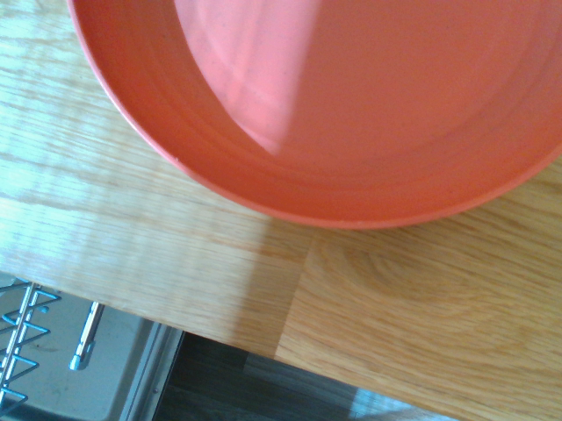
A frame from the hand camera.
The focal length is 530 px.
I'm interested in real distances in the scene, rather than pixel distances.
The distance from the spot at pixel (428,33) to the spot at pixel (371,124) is 1.7 inches.
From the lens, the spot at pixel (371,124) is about 8.5 inches away.
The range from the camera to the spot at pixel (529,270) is 8.4 inches.
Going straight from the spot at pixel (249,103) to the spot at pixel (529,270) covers 5.1 inches.
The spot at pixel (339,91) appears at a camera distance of 8.5 inches.
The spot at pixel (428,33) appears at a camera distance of 8.5 inches.
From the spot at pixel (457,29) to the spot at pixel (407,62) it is 0.9 inches.
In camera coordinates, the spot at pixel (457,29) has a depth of 8.5 inches.
